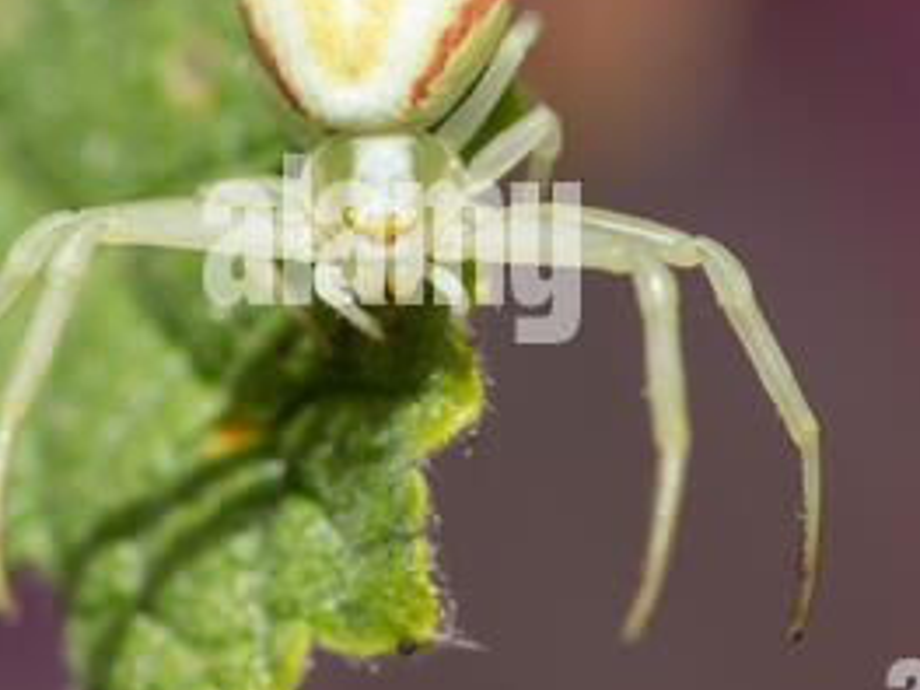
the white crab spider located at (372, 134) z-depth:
7.6 cm
